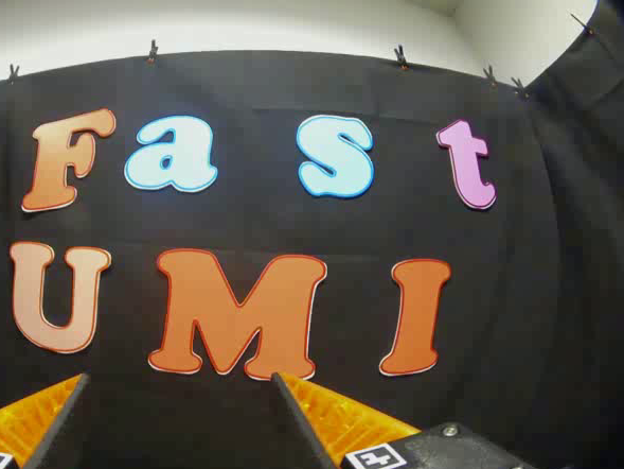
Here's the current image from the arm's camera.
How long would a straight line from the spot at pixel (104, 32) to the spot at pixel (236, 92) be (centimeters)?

Roughly 98.0 cm.

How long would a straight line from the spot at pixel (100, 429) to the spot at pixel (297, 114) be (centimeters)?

Roughly 101.4 cm.

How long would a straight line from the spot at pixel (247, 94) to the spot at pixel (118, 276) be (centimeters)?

Roughly 61.2 cm.

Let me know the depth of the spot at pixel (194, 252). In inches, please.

Roughly 27.8 in.

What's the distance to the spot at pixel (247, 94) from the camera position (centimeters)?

Roughly 82.6 cm.

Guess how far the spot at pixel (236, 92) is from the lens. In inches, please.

Roughly 32.4 in.

